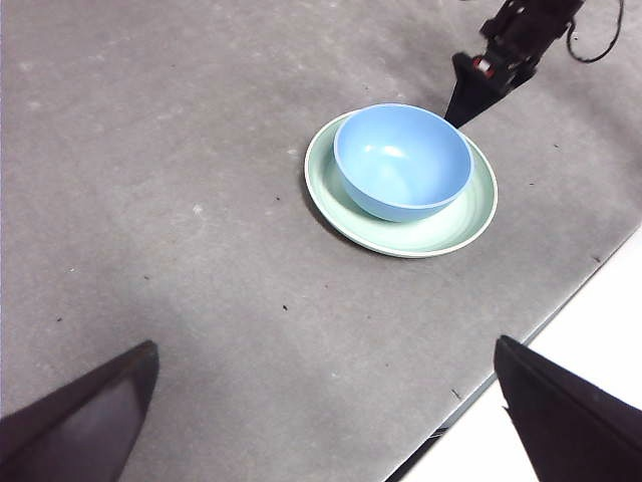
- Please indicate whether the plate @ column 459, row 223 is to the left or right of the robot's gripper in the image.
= right
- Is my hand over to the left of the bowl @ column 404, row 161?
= yes
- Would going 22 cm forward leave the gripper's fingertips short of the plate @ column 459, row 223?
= yes
